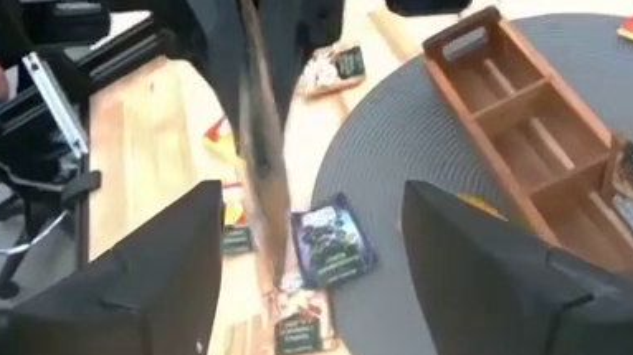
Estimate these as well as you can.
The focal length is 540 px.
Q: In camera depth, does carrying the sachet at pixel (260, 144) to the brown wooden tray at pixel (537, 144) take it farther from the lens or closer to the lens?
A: farther
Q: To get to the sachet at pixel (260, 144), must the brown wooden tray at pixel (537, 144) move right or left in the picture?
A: left
